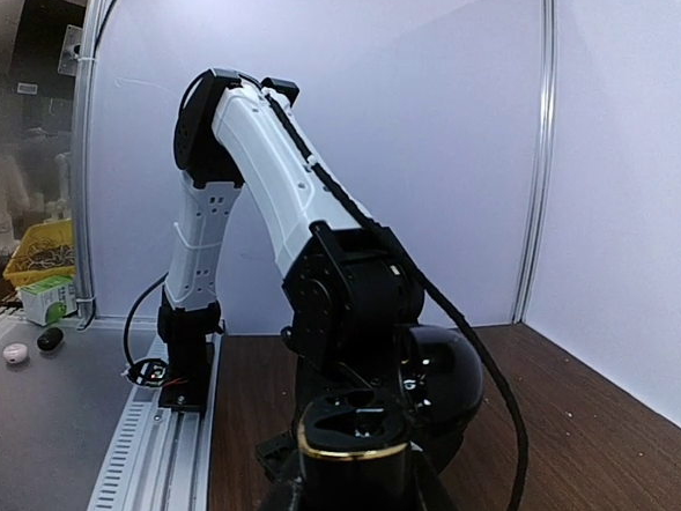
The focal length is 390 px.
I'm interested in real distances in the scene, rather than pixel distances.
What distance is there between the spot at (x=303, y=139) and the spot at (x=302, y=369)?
17.5 centimetres
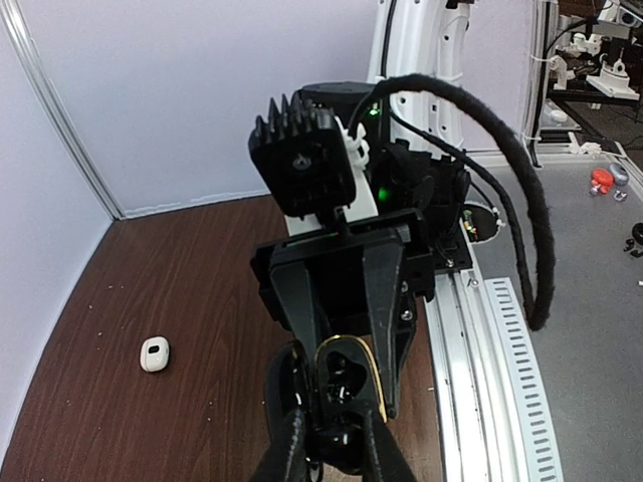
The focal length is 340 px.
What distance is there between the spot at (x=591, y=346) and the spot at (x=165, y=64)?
83.4 centimetres
